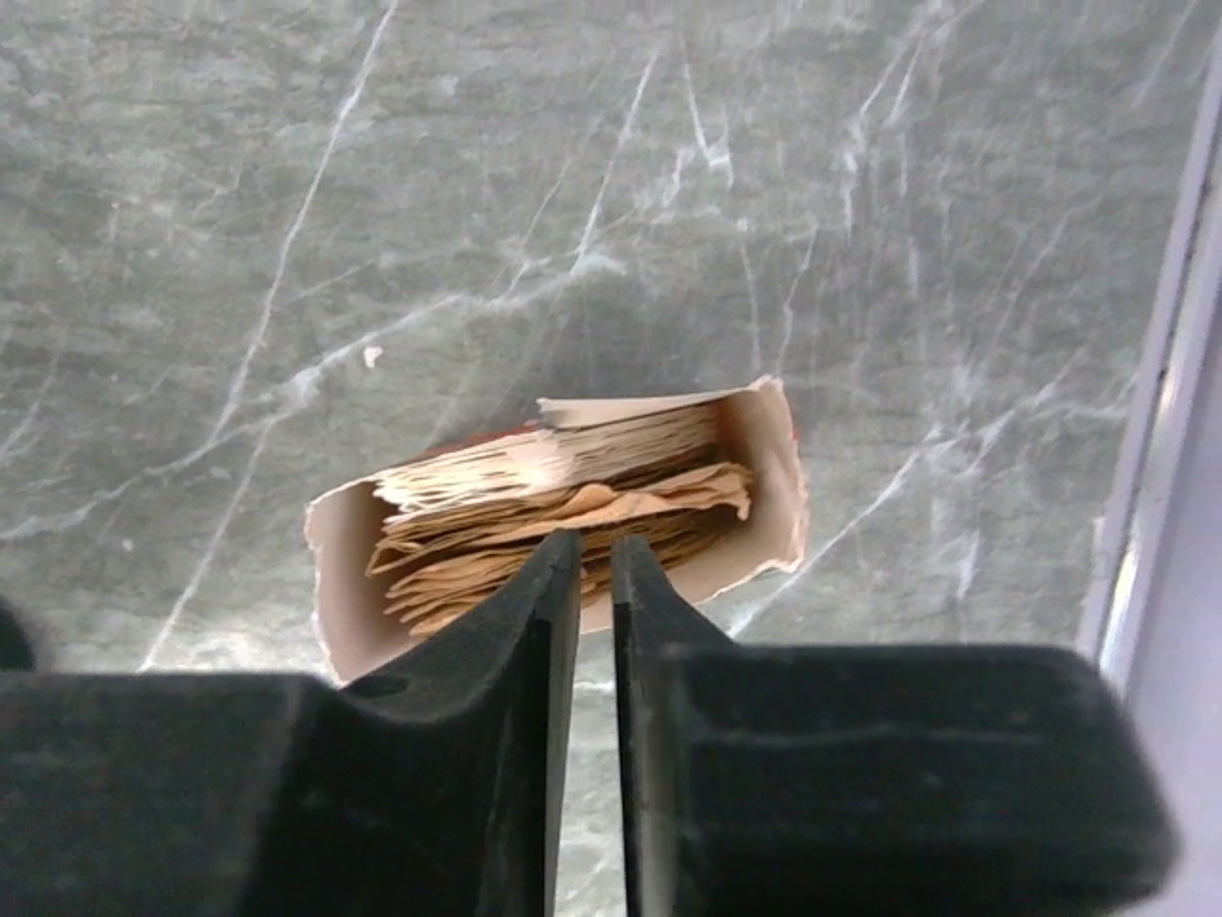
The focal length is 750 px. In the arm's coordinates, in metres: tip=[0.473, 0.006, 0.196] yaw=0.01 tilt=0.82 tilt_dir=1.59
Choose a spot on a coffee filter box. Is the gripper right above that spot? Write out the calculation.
Coffee filter box: pixel (697, 472)
Spot straight below the gripper: (616, 494)
Offset right in the image ≈ 0.024 m
Offset up in the image ≈ 0.006 m
Image right, in the arm's axes = (cos(yaw), sin(yaw)) = (cos(0.01), sin(0.01)) = (1.000, 0.010)
Image up, in the arm's axes = (-sin(yaw), cos(yaw)) = (-0.010, 1.000)
Move = offset right × image right + offset up × image up = 0.024 × (1.000, 0.010) + 0.006 × (-0.010, 1.000) = (0.024, 0.006) m
New position = tip + move = (0.473, 0.006) + (0.024, 0.006) = (0.497, 0.012) m
Length of the move = √(0.024² + 0.006²) = 0.025 m
Lined up (within 0.02 m)? 0.025 ≥ 0.02, so no
